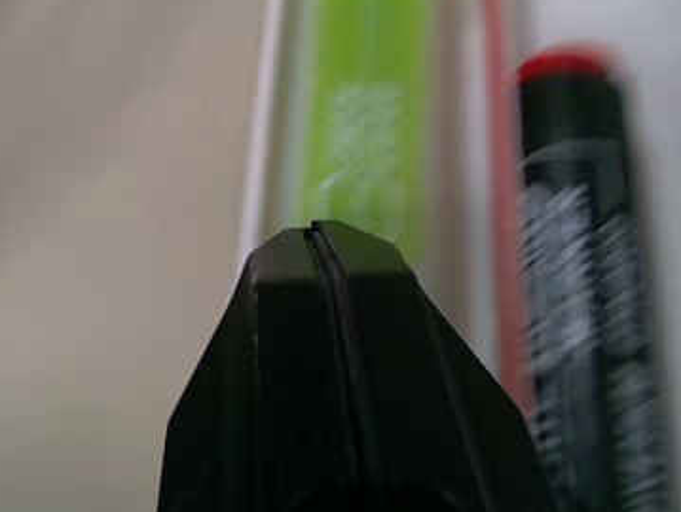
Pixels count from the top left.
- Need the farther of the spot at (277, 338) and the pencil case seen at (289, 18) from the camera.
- The pencil case seen at (289, 18)
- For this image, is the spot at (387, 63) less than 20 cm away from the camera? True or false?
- True
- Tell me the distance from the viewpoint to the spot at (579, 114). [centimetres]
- About 11.1 cm
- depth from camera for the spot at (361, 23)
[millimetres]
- About 120 mm
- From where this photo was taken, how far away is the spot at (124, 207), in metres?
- About 0.125 m
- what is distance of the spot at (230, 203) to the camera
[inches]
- About 4.9 in
